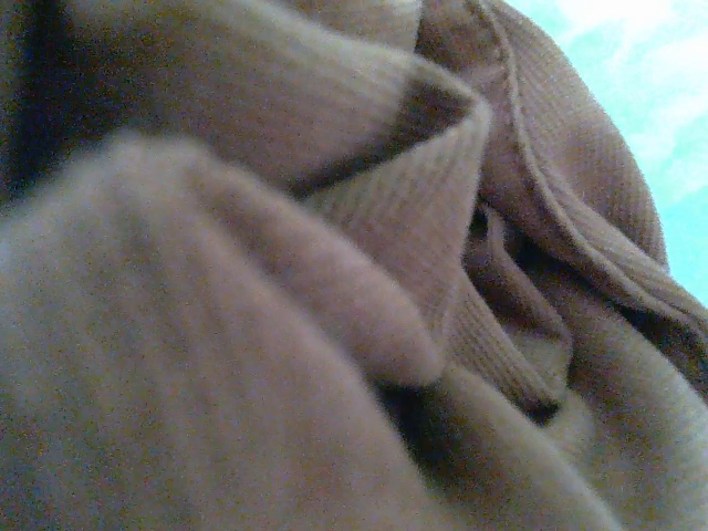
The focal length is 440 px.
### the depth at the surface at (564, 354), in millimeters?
around 81 millimeters

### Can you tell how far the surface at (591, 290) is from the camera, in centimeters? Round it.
around 8 centimeters

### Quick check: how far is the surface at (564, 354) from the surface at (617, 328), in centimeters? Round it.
around 1 centimeter

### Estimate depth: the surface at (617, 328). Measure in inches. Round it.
around 3 inches

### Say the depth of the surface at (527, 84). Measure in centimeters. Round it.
around 8 centimeters

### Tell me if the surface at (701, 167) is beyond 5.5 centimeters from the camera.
yes

